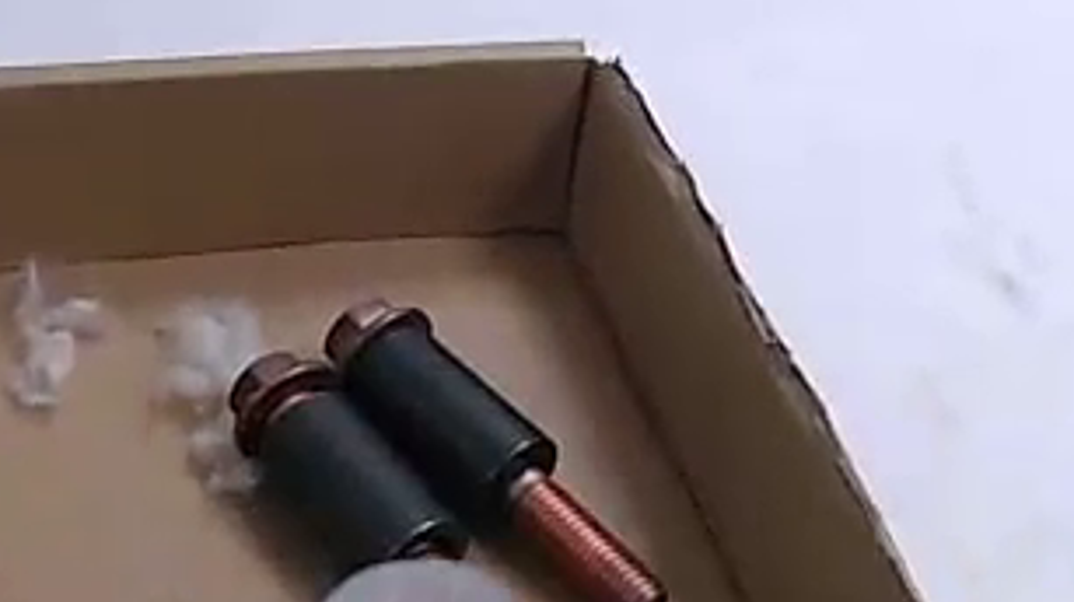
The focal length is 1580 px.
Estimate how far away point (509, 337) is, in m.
0.304
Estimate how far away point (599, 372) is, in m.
0.300
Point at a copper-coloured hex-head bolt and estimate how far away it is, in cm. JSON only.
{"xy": [432, 404], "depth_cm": 27.2}
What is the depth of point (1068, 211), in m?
0.336
